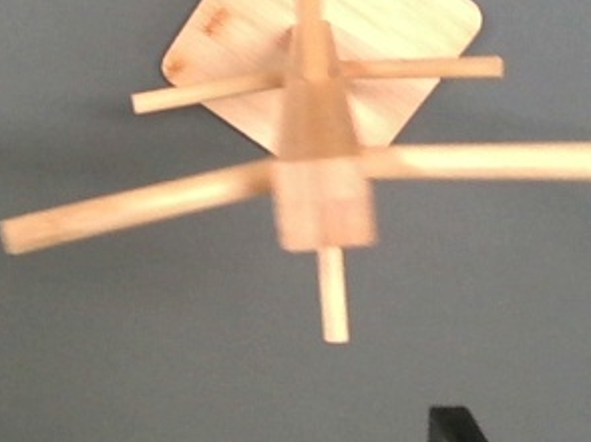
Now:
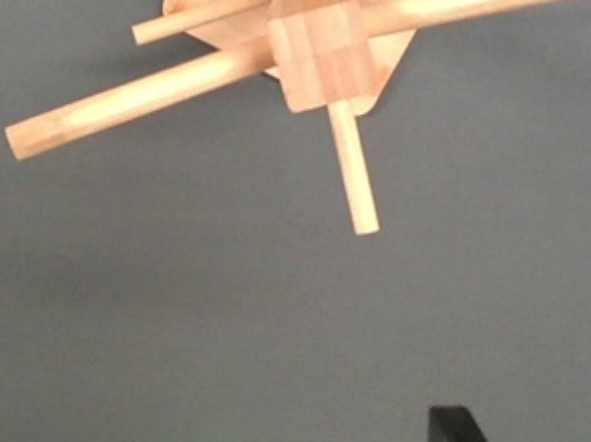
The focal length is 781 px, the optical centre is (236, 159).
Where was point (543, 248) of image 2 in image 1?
[500, 348]
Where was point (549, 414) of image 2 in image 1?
out of view
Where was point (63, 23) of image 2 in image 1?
[61, 62]
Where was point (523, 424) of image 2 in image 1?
out of view
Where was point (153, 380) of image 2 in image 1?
[98, 424]
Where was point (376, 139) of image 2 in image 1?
hidden
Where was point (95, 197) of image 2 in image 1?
hidden
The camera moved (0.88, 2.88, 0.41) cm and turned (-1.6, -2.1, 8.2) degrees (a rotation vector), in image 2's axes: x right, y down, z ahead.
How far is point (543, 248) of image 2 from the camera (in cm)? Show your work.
Match in image 1: (500, 348)
Lens distortion: small
Corrected for the turn = (500, 348) rotated by (1.6, 2.1, -8.2) degrees = (554, 286)
Parallax in y = 286 − 248 = 38 px
Pixels from centre = 286 − 159 = 127 px
Depth = (focal length × move down − pixels from centre × move ahead) / parallax = (781 × 2.88 − 127 × 0.41) / 38 = (2249.28 − 52.07) / 38 = 2197.21 / 38 = 57.8 cm
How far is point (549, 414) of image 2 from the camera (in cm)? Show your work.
Match in image 1: out of view, so can't triangulate
Depth by eye ≈ 61.0 cm
